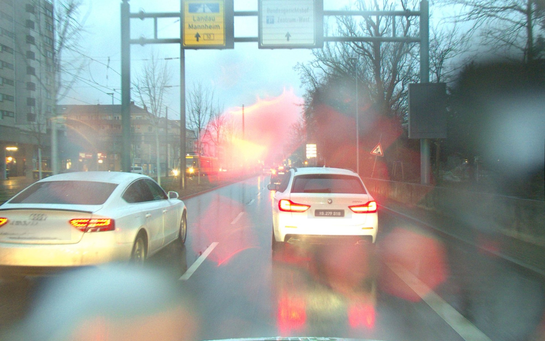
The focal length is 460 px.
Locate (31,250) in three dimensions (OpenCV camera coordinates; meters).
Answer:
(-2.27, 0.73, 4.23)

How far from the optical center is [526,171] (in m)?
11.7

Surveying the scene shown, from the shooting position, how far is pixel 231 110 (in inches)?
664

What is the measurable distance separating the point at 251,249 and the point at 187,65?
11.1m

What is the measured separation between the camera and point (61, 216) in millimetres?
4711

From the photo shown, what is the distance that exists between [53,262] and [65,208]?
0.53m

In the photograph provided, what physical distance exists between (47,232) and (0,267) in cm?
51

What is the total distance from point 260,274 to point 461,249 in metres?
4.24

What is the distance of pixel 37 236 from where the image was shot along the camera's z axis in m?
4.61

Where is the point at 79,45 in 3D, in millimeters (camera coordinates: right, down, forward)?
(-4935, -2910, 11426)

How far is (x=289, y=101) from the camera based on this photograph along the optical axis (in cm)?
1683

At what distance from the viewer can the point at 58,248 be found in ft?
15.2

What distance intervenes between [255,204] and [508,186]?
342 inches

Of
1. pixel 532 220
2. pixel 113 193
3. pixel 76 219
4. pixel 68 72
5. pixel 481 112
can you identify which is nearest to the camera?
pixel 76 219

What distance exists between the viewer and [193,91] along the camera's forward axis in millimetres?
16679

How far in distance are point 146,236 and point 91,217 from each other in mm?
1326

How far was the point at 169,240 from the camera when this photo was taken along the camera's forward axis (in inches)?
295

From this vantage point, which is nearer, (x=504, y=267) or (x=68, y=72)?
(x=504, y=267)

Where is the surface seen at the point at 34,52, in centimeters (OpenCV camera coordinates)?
(-614, -278, 1160)

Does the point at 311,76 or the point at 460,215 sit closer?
the point at 460,215

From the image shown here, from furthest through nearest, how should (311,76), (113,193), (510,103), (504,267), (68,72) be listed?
(510,103) → (311,76) → (68,72) → (504,267) → (113,193)

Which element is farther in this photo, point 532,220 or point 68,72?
point 68,72

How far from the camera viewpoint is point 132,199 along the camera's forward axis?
17.9 ft
